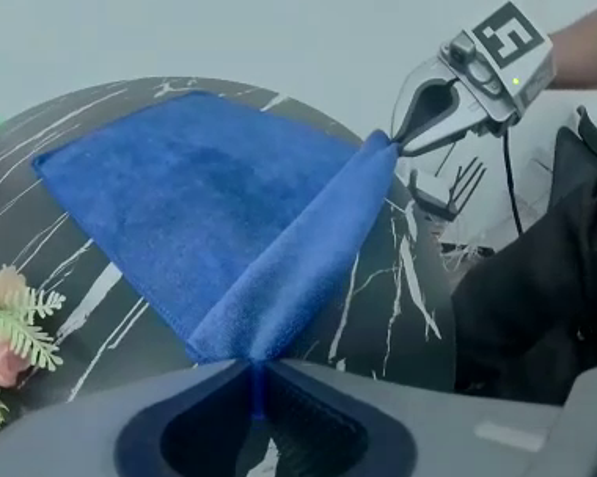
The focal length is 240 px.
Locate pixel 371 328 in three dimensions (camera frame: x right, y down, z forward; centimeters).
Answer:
(5.1, 6.1, 15.7)

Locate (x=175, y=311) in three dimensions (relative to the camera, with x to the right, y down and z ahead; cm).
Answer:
(-7.7, 4.7, 13.2)

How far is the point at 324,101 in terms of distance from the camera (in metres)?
0.774

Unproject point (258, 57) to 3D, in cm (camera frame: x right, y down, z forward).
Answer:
(-10.5, -58.3, 64.9)

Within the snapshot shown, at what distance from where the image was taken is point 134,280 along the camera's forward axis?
135 millimetres

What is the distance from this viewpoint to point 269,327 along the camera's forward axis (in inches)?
4.73

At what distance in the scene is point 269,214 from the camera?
0.195m

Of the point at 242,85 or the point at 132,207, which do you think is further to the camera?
the point at 242,85

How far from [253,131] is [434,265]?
0.835 feet

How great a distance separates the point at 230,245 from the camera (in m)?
0.166

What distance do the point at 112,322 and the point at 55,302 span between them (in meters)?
0.037

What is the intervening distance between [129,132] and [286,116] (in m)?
0.226

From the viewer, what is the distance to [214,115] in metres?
0.299

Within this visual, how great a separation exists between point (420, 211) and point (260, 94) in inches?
13.42

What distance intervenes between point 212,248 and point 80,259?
105 millimetres

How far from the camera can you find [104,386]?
0.296 ft

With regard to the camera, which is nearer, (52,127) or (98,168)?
(98,168)

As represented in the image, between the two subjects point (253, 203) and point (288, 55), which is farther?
point (288, 55)

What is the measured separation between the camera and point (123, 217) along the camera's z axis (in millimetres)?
162

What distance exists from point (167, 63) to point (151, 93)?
17.11 inches

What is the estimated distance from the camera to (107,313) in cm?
11.6

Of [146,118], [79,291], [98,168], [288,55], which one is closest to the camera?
[79,291]

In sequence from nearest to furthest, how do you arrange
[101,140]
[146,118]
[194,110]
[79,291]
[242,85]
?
1. [79,291]
2. [101,140]
3. [146,118]
4. [194,110]
5. [242,85]
